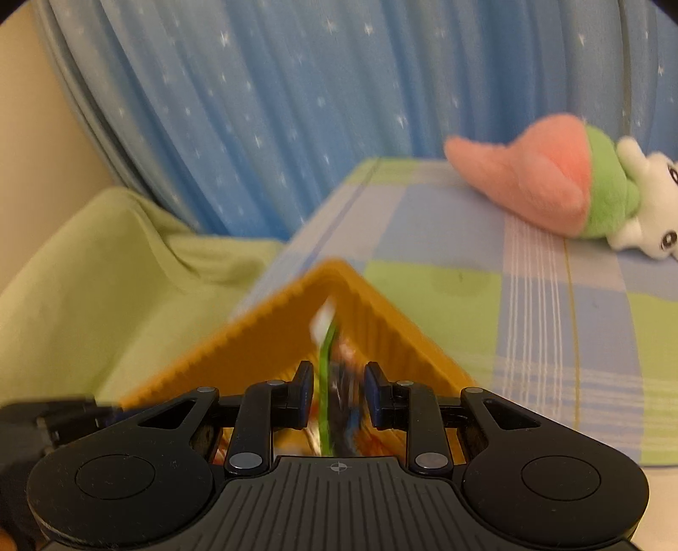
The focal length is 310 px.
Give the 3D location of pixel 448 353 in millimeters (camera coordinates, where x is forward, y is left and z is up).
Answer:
(257, -95, -51)

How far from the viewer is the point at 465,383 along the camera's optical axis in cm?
16.9

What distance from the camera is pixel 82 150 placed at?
85.0cm

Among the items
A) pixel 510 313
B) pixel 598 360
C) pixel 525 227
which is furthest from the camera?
pixel 525 227

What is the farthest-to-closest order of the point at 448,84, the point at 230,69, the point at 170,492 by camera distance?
the point at 230,69
the point at 448,84
the point at 170,492

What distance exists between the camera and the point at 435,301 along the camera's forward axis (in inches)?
11.73

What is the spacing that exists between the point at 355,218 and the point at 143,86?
77.3 cm

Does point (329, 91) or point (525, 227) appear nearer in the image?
point (525, 227)

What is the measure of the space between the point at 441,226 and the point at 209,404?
1.152 ft

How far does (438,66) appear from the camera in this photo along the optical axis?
0.41m

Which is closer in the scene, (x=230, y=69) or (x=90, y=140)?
(x=230, y=69)

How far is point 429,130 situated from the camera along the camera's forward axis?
1.668 feet

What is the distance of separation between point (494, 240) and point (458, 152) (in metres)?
0.13

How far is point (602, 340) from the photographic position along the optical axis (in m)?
0.21

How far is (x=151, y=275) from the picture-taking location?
98.3cm

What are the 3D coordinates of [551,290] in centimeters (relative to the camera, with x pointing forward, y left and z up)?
(26.2, -21.0, 0.3)

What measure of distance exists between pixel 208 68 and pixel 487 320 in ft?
2.40

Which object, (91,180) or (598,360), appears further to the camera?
(91,180)

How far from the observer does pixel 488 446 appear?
59mm

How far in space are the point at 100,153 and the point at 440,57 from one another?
1.21 m

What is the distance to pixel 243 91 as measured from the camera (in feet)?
1.83

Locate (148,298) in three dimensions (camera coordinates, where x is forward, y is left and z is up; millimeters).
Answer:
(986, 674, -17)

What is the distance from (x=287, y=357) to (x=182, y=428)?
21.8cm
